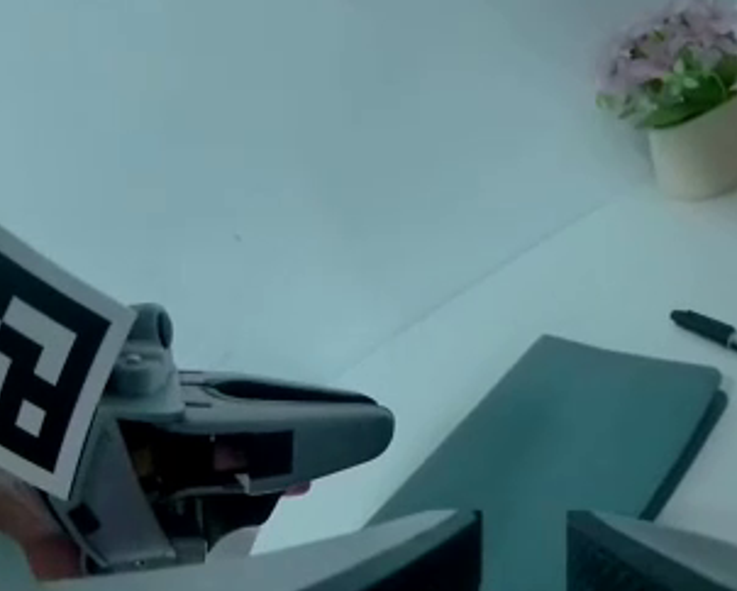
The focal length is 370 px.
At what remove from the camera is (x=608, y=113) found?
0.372 metres

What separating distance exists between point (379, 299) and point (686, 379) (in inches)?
17.70

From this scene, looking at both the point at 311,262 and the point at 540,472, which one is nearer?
the point at 540,472

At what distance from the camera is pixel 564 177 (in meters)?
0.419

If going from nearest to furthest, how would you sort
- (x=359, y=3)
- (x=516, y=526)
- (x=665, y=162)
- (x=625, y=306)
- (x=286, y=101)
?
1. (x=516, y=526)
2. (x=625, y=306)
3. (x=665, y=162)
4. (x=359, y=3)
5. (x=286, y=101)

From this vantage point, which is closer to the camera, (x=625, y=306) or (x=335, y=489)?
(x=625, y=306)

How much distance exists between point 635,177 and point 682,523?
1.483ft

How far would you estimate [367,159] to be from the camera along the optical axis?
0.489 meters

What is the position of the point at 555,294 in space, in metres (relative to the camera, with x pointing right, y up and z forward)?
(0.175, 0.003, 0.321)

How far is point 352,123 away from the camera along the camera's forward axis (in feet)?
1.564

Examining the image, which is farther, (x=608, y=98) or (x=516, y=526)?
(x=608, y=98)

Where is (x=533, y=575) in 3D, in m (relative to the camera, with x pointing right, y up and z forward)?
(0.061, -0.123, 0.124)

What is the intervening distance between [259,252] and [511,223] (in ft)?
1.212

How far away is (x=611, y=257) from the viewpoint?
0.969 feet

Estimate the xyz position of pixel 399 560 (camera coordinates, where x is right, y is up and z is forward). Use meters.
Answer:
(0.003, -0.056, 0.070)

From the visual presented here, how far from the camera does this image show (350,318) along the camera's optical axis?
0.584 m

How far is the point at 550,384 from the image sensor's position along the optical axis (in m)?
0.213

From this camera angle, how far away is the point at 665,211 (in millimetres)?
286

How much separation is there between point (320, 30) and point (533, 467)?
53.4 centimetres

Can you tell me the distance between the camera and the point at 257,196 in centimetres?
55.2

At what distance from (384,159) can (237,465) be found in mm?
418

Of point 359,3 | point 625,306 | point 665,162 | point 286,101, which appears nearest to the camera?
point 625,306

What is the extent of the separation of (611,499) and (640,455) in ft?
0.082
